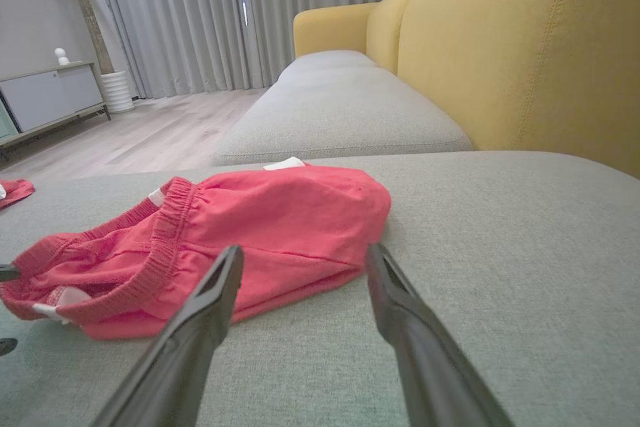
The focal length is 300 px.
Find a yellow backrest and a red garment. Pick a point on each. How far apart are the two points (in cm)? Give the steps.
Yellow backrest: pixel (553, 61), depth ≈ 45.5 cm
Red garment: pixel (303, 214), depth ≈ 21.2 cm
Offset in the image plane ≈ 46.5 cm
Depth offset = 45.5 - 21.2 = 24.3 cm
Distance = sqrt(offset in the image plane^2 + depth offset^2) = sqrt(46.5^2 + 24.3^2) = 52.5 cm
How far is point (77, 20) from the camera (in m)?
2.799
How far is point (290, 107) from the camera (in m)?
0.771
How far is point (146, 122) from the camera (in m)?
2.510
